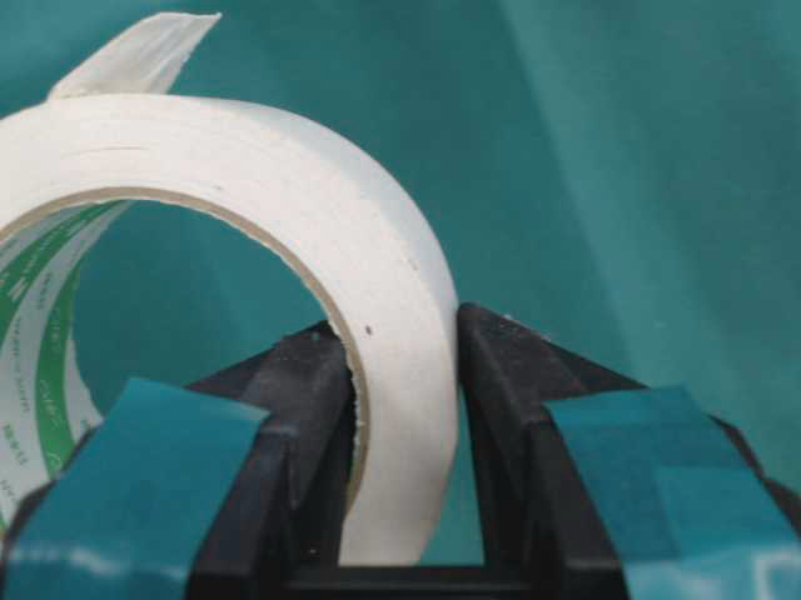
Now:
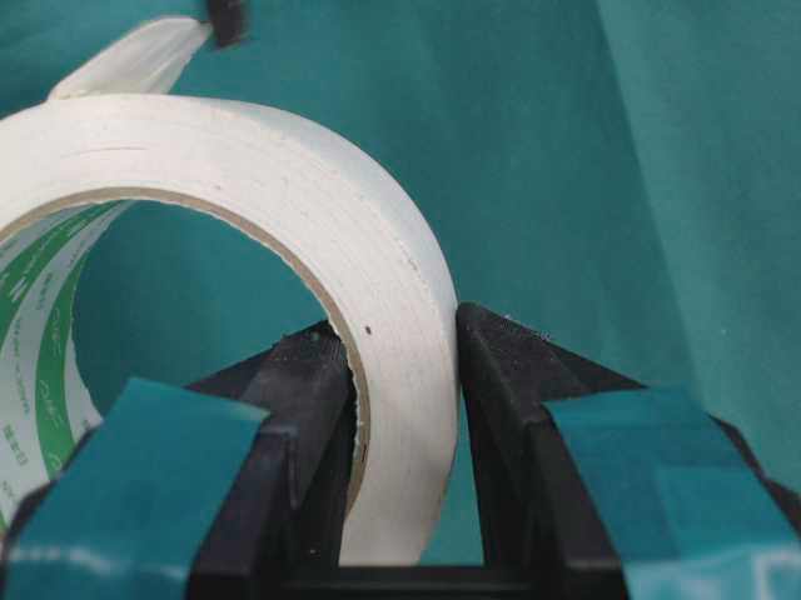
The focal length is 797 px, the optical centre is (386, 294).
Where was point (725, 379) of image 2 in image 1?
[665, 377]
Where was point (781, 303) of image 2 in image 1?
[716, 295]
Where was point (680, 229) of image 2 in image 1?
[607, 227]
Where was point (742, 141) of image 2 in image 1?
[664, 134]
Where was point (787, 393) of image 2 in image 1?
[730, 387]
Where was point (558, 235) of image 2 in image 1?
[485, 242]
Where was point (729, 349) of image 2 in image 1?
[666, 346]
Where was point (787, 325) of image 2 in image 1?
[724, 318]
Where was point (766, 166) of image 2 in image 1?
[690, 157]
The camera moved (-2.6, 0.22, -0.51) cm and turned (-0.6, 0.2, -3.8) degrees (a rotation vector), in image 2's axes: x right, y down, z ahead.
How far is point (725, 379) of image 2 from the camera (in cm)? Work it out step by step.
Match in image 1: (665, 377)
Lens distortion: small
With the camera's turn undone = (665, 377) rotated by (0.6, -0.2, 3.8) degrees = (656, 387)
Disparity in x = 656 − 725 = -69 px
Pixels from centre = 656 − 386 = 270 px
Depth = (focal length × move right − pixels from centre × move ahead) ÷ disparity = (797 × (-2.6) − 270 × (-0.51)) ÷ (-69) = (-2072.2 − (-137.7)) ÷ (-69) = -1934.5 ÷ (-69) = 28.0 cm
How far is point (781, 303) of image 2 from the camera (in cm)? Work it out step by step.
Match in image 1: (716, 295)
Lens distortion: small
With the camera's turn undone = (716, 295) rotated by (0.6, -0.2, 3.8) degrees = (712, 308)
Disparity in x = 712 − 781 = -69 px
Pixels from centre = 712 − 386 = 326 px
Depth = (focal length × move right − pixels from centre × move ahead) ÷ disparity = (797 × (-2.6) − 326 × (-0.51)) ÷ (-69) = (-2072.2 − (-166.26)) ÷ (-69) = -1905.94 ÷ (-69) = 27.6 cm
